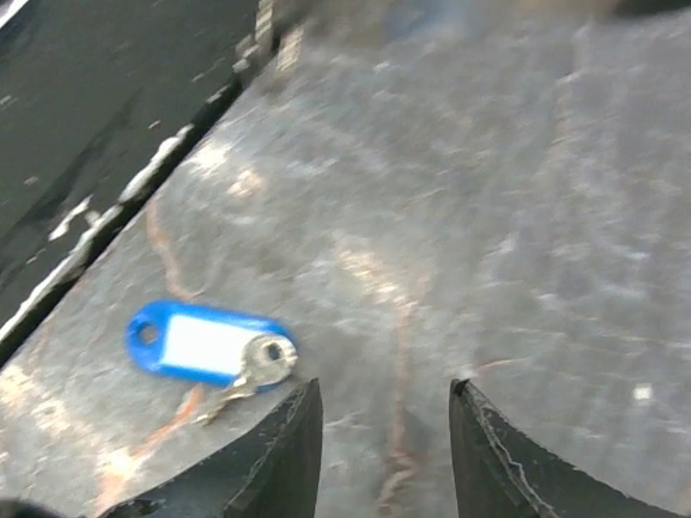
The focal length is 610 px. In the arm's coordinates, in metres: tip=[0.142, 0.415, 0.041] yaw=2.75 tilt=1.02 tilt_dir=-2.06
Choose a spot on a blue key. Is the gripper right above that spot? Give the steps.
Blue key: at (204, 342)
Going straight down, the gripper lands at: (368, 394)
Offset right in the image ≈ -0.048 m
Offset up in the image ≈ 0.015 m
Image right, in the arm's axes = (cos(yaw), sin(yaw)) = (cos(2.75), sin(2.75)) = (-0.924, 0.382)
Image up, in the arm's axes = (-sin(yaw), cos(yaw)) = (-0.382, -0.924)
Move = offset right × image right + offset up × image up = -0.048 × (-0.924, 0.382) + 0.015 × (-0.382, -0.924) = (0.039, -0.032) m
Goal = tip + move = (0.142, 0.415) + (0.039, -0.032) = (0.181, 0.383) m
Length of the move = √(0.039² + (-0.032)²) = 0.050 m
Lined up (within 0.02 m)? 0.050 ≥ 0.02, so no
